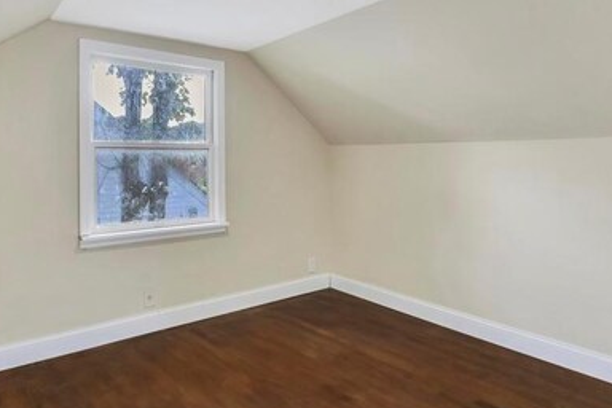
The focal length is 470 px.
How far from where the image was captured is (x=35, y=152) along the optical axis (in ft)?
8.65

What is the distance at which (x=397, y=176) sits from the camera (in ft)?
12.7

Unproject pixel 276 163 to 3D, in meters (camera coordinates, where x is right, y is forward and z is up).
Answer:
(-0.26, 3.94, 0.35)

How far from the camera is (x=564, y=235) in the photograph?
306 cm

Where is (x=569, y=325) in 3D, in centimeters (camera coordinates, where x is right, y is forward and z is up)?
(150, 306, -69)

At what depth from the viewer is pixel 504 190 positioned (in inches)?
130

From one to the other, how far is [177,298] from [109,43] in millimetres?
1854

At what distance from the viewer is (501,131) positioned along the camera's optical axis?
3178 millimetres

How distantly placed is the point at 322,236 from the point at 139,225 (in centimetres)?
177

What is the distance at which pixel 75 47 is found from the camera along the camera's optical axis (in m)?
2.73

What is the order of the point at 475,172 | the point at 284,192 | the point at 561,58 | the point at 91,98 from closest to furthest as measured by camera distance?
the point at 561,58 < the point at 91,98 < the point at 475,172 < the point at 284,192

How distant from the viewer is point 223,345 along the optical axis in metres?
3.11

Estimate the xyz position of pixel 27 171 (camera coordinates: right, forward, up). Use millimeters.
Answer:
(-1680, 2615, 194)

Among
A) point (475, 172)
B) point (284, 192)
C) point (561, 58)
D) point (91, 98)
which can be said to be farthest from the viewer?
point (284, 192)

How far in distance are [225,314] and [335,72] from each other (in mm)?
1994

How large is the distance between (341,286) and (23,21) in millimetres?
3275

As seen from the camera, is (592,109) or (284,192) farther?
(284,192)

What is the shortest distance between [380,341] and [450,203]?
1.11 m

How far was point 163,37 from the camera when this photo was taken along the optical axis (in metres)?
3.11

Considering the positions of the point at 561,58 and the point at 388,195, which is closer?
the point at 561,58

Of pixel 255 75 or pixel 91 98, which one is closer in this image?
pixel 91 98

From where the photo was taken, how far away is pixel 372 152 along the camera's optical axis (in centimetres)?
404

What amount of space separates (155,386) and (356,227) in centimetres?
223
